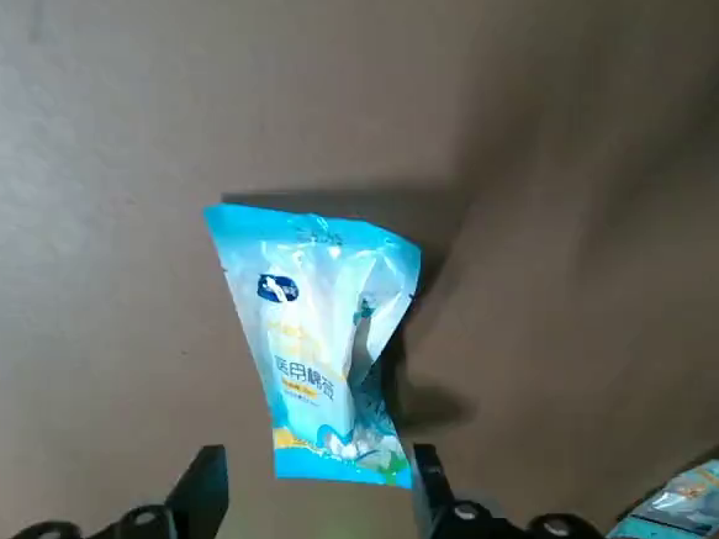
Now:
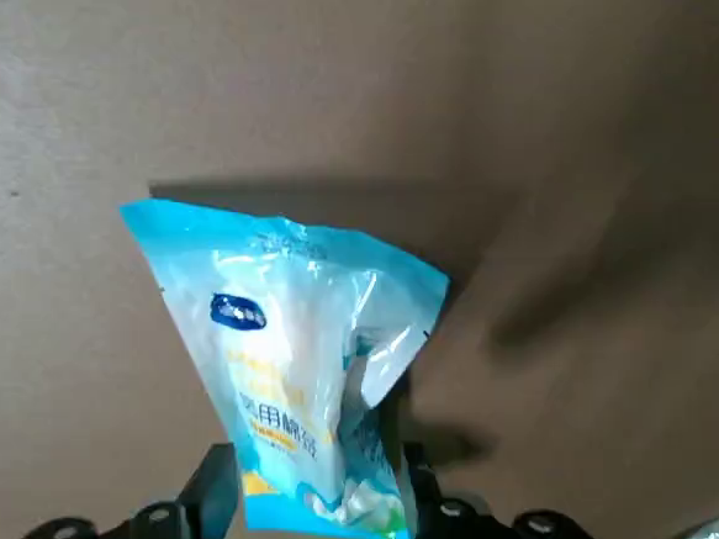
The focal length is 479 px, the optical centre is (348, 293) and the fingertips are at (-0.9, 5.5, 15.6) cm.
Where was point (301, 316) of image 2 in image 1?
[323, 289]
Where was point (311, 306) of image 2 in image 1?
[330, 281]
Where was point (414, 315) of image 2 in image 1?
[402, 281]
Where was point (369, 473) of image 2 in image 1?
[374, 420]
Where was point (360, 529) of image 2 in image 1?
[367, 467]
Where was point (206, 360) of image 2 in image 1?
[252, 329]
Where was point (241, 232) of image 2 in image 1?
[284, 226]
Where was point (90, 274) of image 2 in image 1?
[176, 262]
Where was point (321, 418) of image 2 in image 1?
[337, 364]
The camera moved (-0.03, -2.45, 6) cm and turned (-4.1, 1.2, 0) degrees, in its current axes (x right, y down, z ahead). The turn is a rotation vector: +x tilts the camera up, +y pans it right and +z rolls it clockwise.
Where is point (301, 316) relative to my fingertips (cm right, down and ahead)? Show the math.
Match in image 1: (323, 289)
Lens distortion: small
With the camera's turn undone = (323, 289) rotated by (4.1, -1.2, 0) degrees = (313, 255)
Parallax in y = 255 - 316 = -61 px
Pixels from centre = 255 - 293 = -38 px
Depth = (focal length * move down - pixels from centre * move ahead) / parallax = (479 * (-2.45) - (-38) * 6) / (-61) = (-1173.55 - (-228)) / (-61) = -945.55 / (-61) = 15.5 cm
Right of the camera = (x - centre x) * depth / focal length = (301 - 348) * 15.5 / 479 = -1.5 cm
Down from the camera = (y - centre y) * depth / focal length = (316 - 293) * 15.5 / 479 = 0.7 cm
Offset = (right, down, depth) - fingertips = (-1.5, 0.7, 15.5) - (-0.9, 5.5, 15.6) = (-0.6, -4.8, -0.1) cm
Is that point where the fingertips would close? no
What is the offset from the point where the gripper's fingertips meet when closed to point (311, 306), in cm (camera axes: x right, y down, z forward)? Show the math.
Match in image 1: (330, 281)
Lens distortion: small
With the camera's turn undone = (330, 281) rotated by (4.1, -1.2, 0) degrees = (320, 247)
Parallax in y = 247 - 306 = -59 px
Pixels from centre = 247 - 293 = -46 px
Depth = (focal length * move down - pixels from centre * move ahead) / parallax = (479 * (-2.45) - (-46) * 6) / (-59) = (-1173.55 - (-276)) / (-59) = -897.55 / (-59) = 15.2 cm
Right of the camera = (x - centre x) * depth / focal length = (311 - 348) * 15.2 / 479 = -1.2 cm
Down from the camera = (y - centre y) * depth / focal length = (306 - 293) * 15.2 / 479 = 0.4 cm
Offset = (right, down, depth) - fingertips = (-1.2, 0.4, 15.2) - (-0.9, 5.5, 15.6) = (-0.3, -5.1, -0.4) cm
Is that point where the fingertips would close? no
